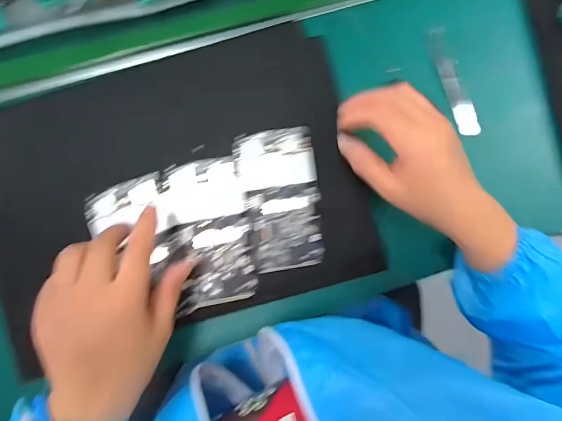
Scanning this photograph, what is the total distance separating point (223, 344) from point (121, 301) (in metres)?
0.14

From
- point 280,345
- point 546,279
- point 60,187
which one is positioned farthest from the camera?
point 60,187

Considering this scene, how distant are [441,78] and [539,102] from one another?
11.0 centimetres

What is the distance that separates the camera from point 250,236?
14.12 inches

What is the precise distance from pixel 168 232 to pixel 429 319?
445 millimetres

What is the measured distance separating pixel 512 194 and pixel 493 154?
0.159 ft

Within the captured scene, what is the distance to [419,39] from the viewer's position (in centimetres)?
39.8

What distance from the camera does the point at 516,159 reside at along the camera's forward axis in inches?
16.14

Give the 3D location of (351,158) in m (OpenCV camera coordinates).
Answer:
(0.058, -0.044, 0.318)

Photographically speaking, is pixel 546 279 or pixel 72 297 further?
pixel 546 279

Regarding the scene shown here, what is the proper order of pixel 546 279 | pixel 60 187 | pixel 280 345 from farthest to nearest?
pixel 60 187, pixel 546 279, pixel 280 345

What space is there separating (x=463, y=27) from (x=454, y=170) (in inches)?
7.96

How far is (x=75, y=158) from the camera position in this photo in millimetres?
405

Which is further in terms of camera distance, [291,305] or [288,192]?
[291,305]

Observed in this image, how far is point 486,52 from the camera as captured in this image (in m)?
0.40

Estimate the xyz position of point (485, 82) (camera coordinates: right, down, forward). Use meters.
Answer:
(0.217, -0.137, 0.401)

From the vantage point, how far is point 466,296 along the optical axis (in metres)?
0.35

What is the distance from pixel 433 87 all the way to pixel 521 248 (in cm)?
18.8

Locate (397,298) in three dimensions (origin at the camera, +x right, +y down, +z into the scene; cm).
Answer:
(18.5, 13.9, 61.0)

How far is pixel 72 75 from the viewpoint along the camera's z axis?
0.40 metres

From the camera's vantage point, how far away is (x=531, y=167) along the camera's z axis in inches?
16.18

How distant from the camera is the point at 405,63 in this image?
397 millimetres
